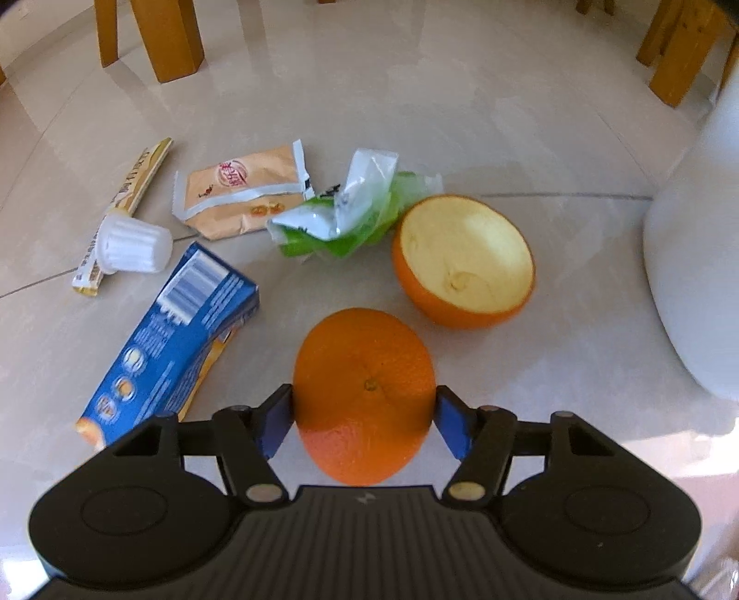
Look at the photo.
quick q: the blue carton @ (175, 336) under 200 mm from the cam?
yes
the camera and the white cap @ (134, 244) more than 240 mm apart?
no
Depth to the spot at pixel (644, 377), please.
180 mm
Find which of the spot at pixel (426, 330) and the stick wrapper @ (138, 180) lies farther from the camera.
the stick wrapper @ (138, 180)
